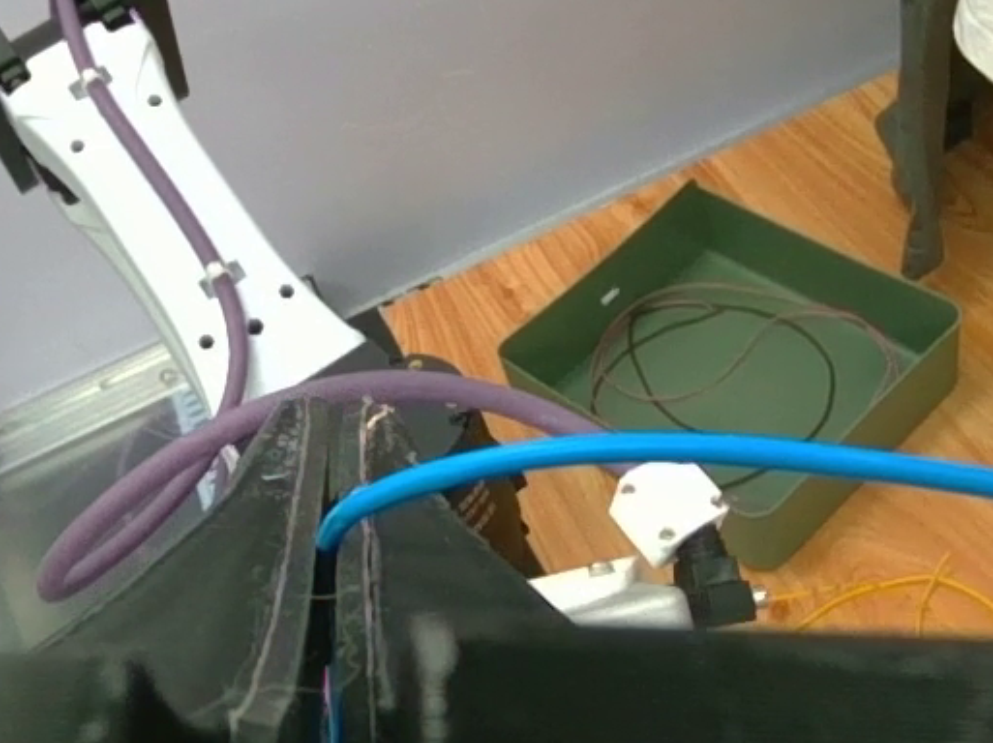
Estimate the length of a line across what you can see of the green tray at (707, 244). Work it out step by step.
True size ≈ 21.4 cm
Edge pixels: (585, 275), (915, 425)
Apparent size = √((915 − 585)² + (425 − 275)²) = 362 px
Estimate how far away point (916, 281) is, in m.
0.714
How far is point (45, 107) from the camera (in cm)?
47.4
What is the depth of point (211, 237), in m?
0.456
